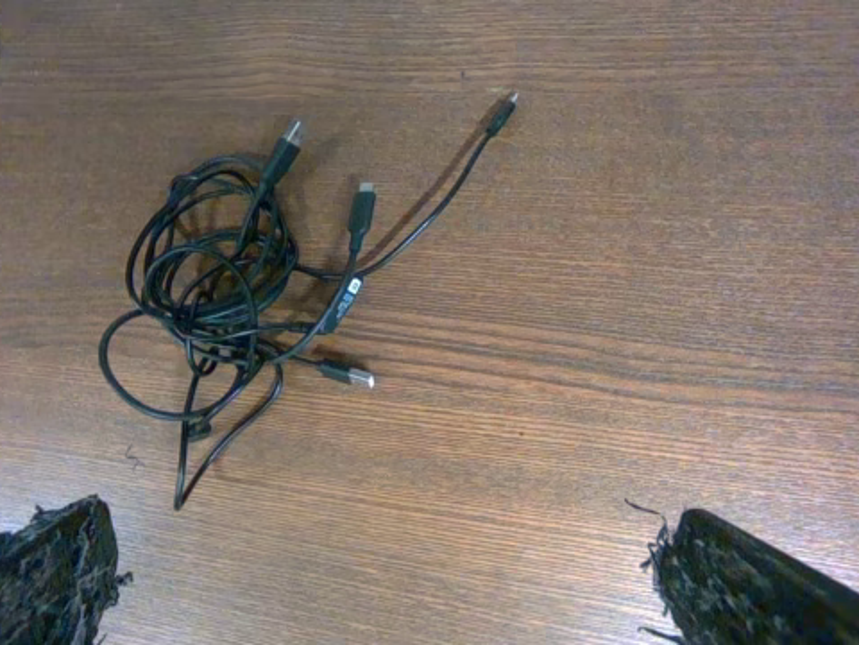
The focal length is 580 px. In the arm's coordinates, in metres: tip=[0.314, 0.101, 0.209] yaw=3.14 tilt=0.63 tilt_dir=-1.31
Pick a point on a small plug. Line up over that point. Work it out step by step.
Small plug: pixel (349, 375)
Spot straight below the gripper: (476, 461)
Error right in the image ≈ -0.069 m
Error up in the image ≈ 0.045 m
Image right, in the arm's axes = (cos(yaw), sin(yaw)) = (cos(3.14), sin(3.14)) = (-1.000, 0.002)
Image up, in the arm's axes = (-sin(yaw), cos(yaw)) = (-0.002, -1.000)
Move = error right × image right + error up × image up = -0.069 × (-1.000, 0.002) + 0.045 × (-0.002, -1.000) = (0.069, -0.045) m
Target = tip + move = (0.314, 0.101) + (0.069, -0.045) = (0.383, 0.056) m
Length of the move = √(0.069² + (-0.045)²) = 0.082 m
Lined up before moving (within 0.02 m)? 0.082 ≥ 0.02, so no
